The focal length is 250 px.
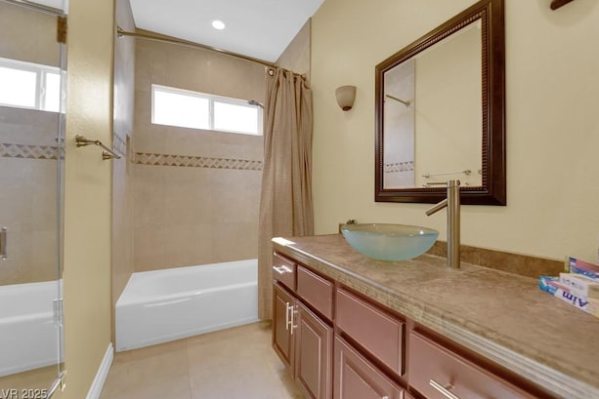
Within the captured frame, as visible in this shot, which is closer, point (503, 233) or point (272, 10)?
point (503, 233)

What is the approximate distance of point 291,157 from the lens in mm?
2093

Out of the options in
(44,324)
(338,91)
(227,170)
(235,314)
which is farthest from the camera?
(227,170)

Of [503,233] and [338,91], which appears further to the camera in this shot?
[338,91]

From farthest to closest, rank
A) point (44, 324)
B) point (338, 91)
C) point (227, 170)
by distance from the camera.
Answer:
point (227, 170), point (338, 91), point (44, 324)

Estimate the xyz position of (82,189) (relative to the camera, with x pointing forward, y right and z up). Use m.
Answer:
(1.22, -1.05, 0.05)

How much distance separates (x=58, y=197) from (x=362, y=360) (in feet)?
4.20

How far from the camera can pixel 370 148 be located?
1.56m

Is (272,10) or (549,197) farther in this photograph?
(272,10)

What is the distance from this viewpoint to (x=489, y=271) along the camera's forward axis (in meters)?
0.87

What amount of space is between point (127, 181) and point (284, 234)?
5.01 feet

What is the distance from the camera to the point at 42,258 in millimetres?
928

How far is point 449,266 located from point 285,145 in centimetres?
152

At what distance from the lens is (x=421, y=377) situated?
601mm

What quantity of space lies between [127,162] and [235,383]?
2.00m

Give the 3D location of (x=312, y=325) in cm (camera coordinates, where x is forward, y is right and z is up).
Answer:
(110, 6, -56)

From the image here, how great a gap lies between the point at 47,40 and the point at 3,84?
0.28m

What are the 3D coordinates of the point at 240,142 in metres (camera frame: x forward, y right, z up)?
(2.96, -0.70, 0.68)

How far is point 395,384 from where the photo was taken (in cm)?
68

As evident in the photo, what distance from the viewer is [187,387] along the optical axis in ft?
4.79

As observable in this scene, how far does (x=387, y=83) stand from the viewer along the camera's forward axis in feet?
4.65

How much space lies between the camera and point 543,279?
0.69 meters

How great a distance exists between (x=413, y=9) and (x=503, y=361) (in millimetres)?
1518
